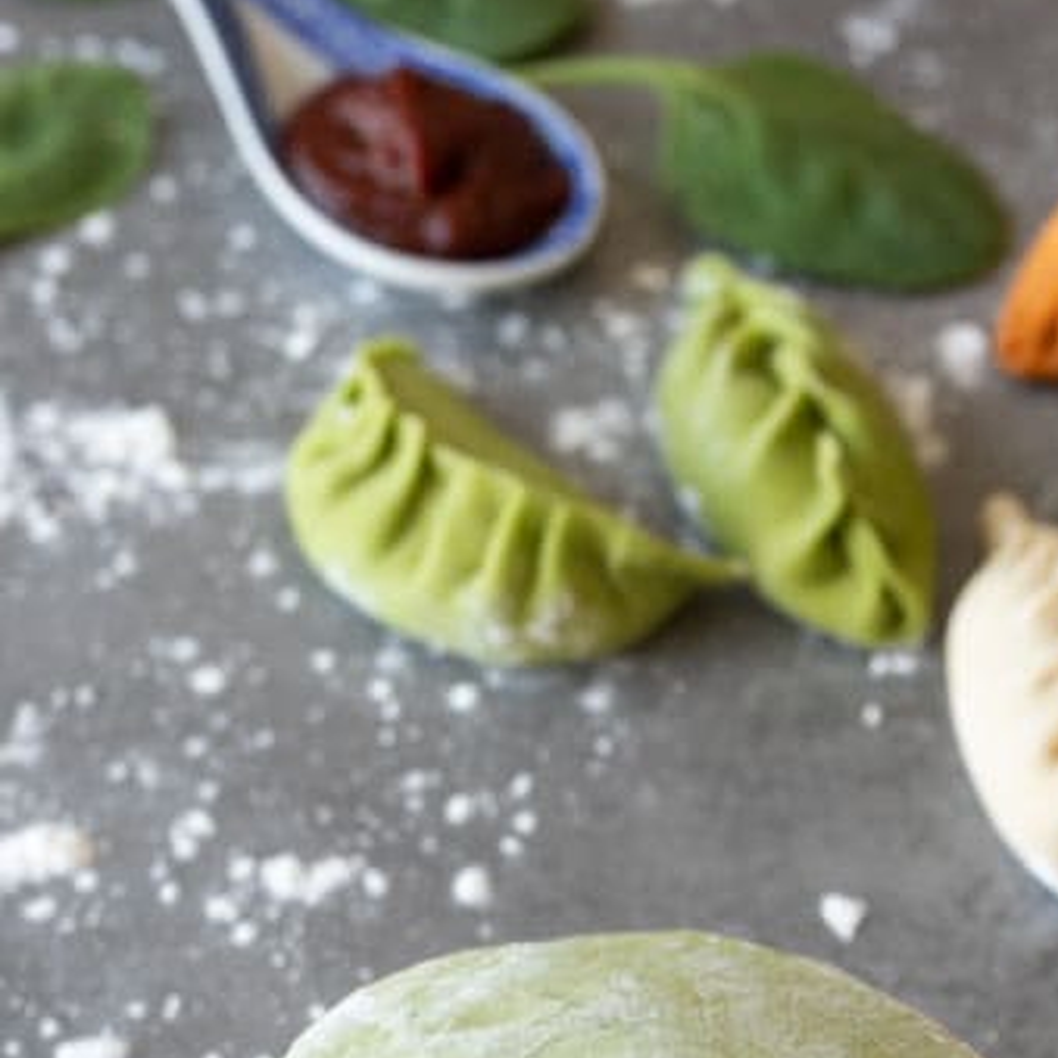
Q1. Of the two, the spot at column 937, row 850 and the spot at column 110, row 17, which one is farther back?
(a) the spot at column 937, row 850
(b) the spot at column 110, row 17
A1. b

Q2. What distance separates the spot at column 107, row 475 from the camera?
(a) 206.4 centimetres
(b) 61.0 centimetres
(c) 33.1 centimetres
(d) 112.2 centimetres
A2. b

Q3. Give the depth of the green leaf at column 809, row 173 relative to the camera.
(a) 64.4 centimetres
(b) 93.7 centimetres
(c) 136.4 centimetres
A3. a

